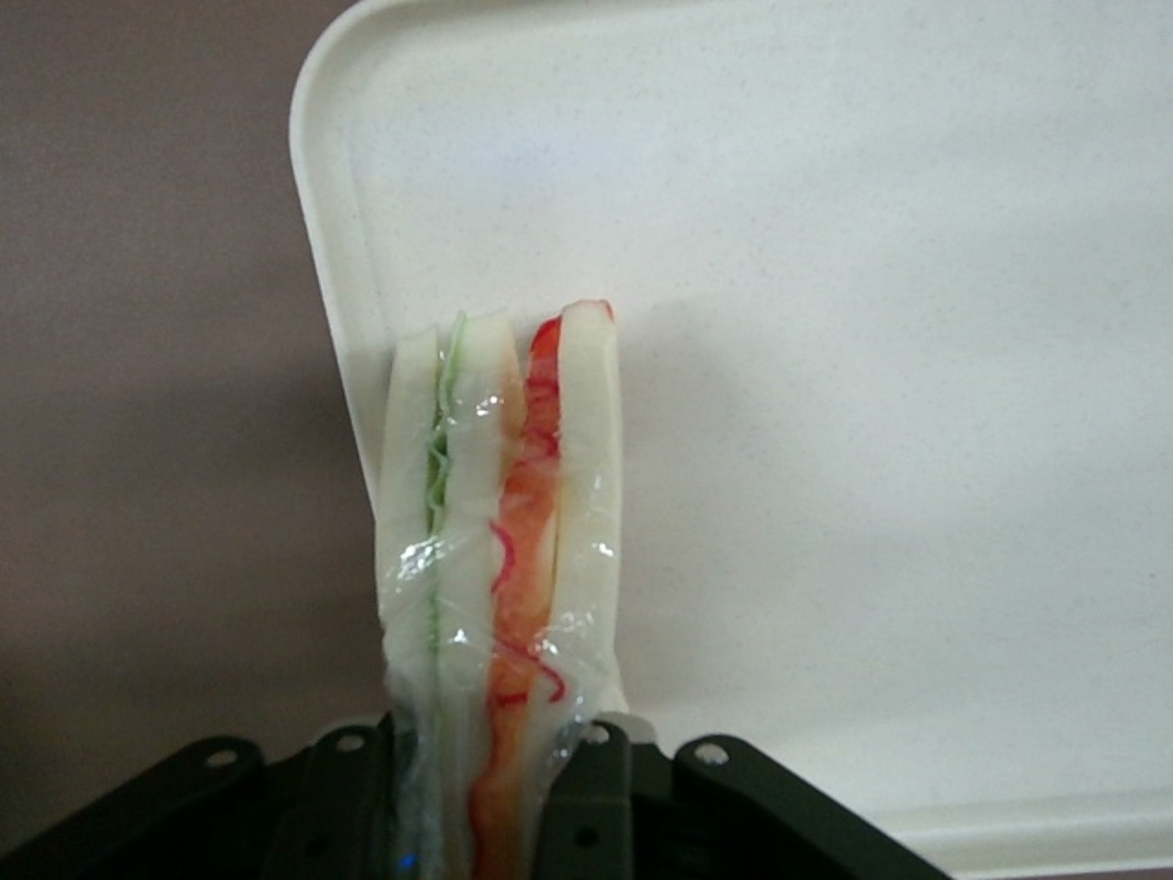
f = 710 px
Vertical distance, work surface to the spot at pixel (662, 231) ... 0 cm
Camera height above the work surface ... 20 cm
